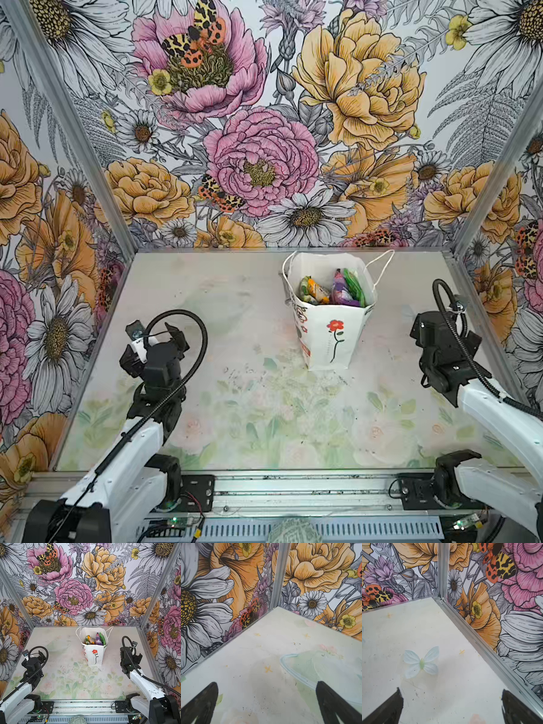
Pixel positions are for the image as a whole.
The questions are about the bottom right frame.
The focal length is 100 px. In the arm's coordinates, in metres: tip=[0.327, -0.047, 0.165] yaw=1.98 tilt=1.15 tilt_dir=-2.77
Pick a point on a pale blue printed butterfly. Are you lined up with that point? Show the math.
Pale blue printed butterfly: at (421, 662)
Going straight down, the gripper lands at: (444, 714)
Error right in the image ~ -0.069 m
Error up in the image ~ 0.114 m
Image right, in the arm's axes = (cos(yaw), sin(yaw)) = (cos(1.98), sin(1.98)) = (-0.398, 0.917)
Image up, in the arm's axes = (-sin(yaw), cos(yaw)) = (-0.917, -0.398)
Move = error right * image right + error up * image up = -0.069 * (-0.398, 0.917) + 0.114 * (-0.917, -0.398) = (-0.077, -0.109) m
Goal = tip + move = (0.327, -0.047) + (-0.077, -0.109) = (0.250, -0.156) m
Distance to move = sqrt((-0.077)**2 + (-0.109)**2) = 0.133 m
Lined up (within 0.02 m)? 0.133 >= 0.02, so no
